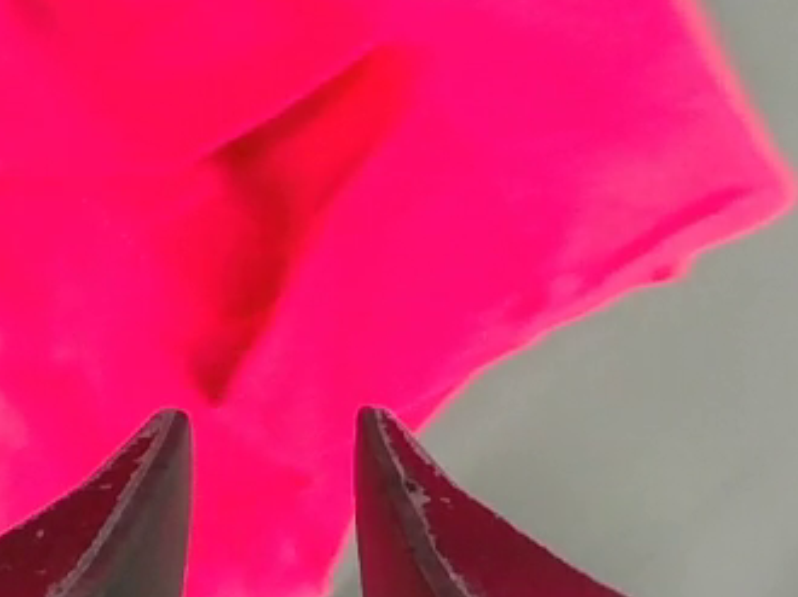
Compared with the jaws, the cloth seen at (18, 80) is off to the left.
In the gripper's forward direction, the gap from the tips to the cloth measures 8 centimeters.
